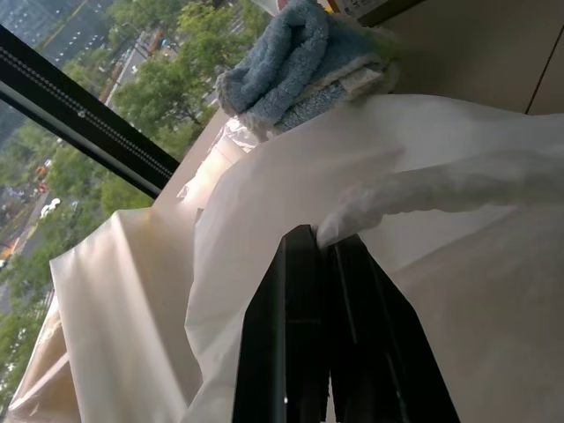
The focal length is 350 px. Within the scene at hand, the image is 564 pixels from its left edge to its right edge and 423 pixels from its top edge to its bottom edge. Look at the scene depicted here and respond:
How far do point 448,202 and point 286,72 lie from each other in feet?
0.761

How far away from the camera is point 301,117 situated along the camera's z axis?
0.281 metres

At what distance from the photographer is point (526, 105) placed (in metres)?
0.211

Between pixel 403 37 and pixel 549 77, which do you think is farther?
pixel 403 37

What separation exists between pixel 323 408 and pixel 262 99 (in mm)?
257

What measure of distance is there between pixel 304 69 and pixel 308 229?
222 mm

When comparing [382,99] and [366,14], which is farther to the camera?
[366,14]

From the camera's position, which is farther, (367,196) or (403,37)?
(403,37)

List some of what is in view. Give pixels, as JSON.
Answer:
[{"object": "bag", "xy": [423, 176]}]

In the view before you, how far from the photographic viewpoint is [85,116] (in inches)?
28.88

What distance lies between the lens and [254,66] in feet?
0.962

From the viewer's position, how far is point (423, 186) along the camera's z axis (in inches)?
2.83

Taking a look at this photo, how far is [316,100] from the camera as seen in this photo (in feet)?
0.899

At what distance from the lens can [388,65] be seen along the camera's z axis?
287mm

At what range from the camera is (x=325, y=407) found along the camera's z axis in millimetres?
63

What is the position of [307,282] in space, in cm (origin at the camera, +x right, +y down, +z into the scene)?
(0.5, 1.4, 6.8)

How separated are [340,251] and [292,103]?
0.744ft

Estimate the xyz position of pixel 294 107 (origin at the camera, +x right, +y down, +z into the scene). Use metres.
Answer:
(0.009, -0.084, 0.283)
